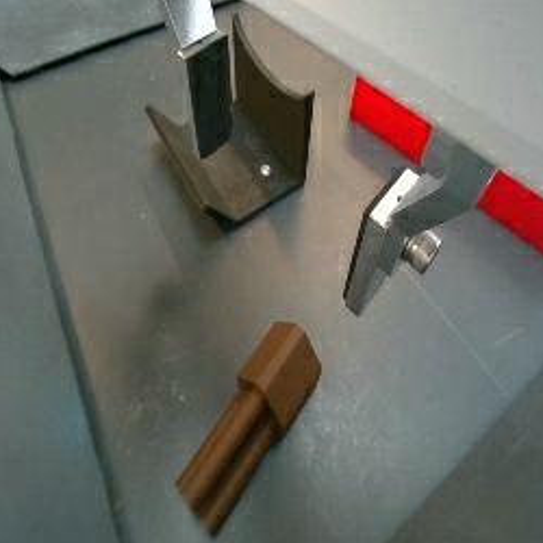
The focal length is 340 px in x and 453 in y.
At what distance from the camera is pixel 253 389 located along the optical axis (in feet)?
0.662

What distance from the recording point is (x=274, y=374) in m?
0.203

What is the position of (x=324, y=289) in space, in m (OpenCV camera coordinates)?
(0.043, 0.011, 0.274)

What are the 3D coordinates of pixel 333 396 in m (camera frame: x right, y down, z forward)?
(0.043, 0.065, 0.236)

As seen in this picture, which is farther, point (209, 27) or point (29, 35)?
point (29, 35)

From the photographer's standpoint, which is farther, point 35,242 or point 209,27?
point 35,242

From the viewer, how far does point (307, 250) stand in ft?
0.957

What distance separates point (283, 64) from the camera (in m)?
0.421

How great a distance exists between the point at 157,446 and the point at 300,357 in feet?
0.337

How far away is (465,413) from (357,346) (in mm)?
78

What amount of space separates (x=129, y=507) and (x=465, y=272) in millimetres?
283

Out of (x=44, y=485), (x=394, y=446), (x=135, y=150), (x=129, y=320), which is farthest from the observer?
(x=135, y=150)

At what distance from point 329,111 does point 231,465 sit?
0.298 m

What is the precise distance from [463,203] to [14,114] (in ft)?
1.481

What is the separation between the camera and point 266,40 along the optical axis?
446 mm

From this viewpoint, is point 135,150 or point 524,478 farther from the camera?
point 135,150

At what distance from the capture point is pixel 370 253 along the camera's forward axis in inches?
4.62

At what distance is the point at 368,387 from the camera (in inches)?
9.40

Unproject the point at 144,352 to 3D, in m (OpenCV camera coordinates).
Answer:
(-0.093, 0.045, 0.246)

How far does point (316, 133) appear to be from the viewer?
36.2 cm

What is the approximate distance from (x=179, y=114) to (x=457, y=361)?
323mm

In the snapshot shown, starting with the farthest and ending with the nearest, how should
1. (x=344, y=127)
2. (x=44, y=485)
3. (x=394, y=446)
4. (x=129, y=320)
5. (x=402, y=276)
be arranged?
(x=344, y=127), (x=402, y=276), (x=129, y=320), (x=394, y=446), (x=44, y=485)

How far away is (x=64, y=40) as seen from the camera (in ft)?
1.333
